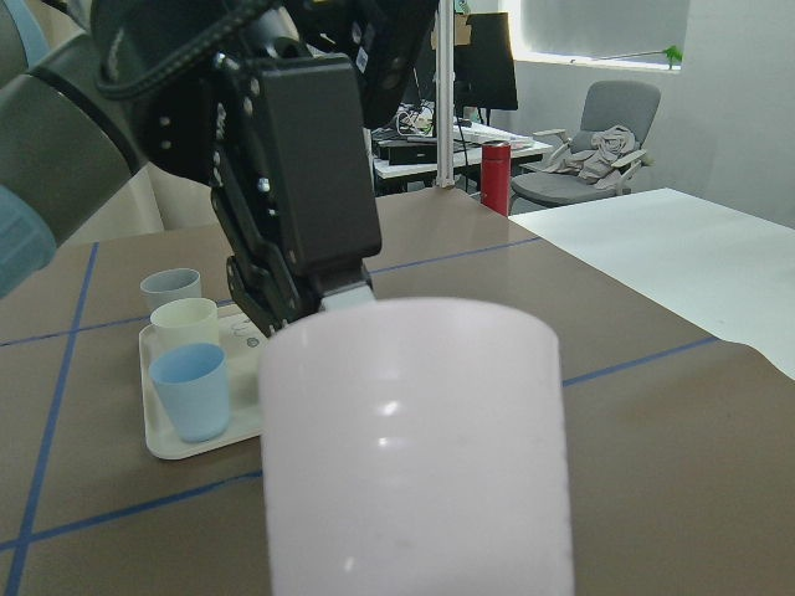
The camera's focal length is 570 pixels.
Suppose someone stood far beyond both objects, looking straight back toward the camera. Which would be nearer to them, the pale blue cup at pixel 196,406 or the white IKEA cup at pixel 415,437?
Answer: the pale blue cup
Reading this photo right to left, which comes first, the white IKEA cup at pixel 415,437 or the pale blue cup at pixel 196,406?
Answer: the white IKEA cup
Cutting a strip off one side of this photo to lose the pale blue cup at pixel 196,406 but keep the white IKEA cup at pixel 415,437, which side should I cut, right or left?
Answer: left
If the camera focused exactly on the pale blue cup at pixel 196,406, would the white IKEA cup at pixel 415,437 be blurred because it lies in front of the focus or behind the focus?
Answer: in front of the focus
